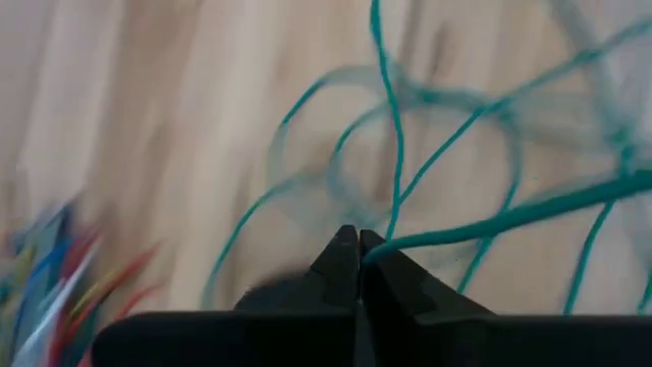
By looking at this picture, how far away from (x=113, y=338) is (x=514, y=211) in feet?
0.53

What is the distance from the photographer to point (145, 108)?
19.4 cm

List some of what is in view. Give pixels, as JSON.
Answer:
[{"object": "teal-green cord", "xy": [489, 218]}]

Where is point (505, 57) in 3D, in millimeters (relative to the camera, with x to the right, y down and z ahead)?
(87, -62, 160)

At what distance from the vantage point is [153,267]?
0.605ft

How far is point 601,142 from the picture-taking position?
149 millimetres

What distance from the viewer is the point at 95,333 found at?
0.18 m

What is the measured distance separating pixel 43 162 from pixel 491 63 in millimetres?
266

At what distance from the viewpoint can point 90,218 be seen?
192mm

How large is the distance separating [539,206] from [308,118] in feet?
0.39

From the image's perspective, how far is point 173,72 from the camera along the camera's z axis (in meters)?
0.19

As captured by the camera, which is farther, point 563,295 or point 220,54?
point 220,54

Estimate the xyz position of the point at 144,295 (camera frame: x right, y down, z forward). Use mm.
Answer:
(-103, 62, 184)

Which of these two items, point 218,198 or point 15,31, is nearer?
point 218,198

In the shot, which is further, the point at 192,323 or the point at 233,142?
the point at 233,142

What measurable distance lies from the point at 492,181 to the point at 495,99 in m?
0.04

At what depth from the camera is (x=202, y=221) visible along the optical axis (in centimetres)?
18.2

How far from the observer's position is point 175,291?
18.1 cm
